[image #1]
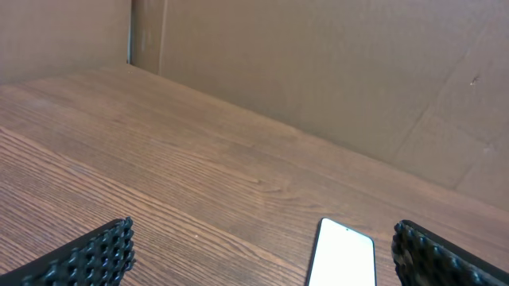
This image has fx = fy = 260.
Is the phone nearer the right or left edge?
right

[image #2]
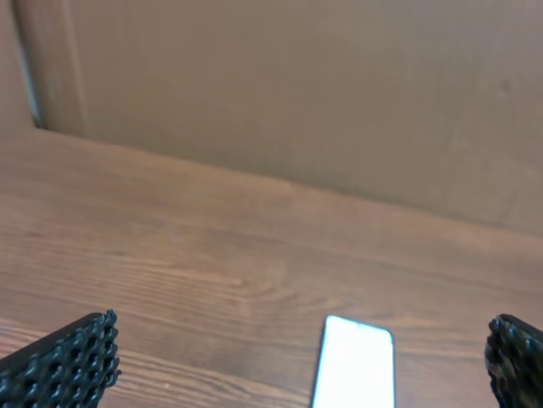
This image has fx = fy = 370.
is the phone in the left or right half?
right

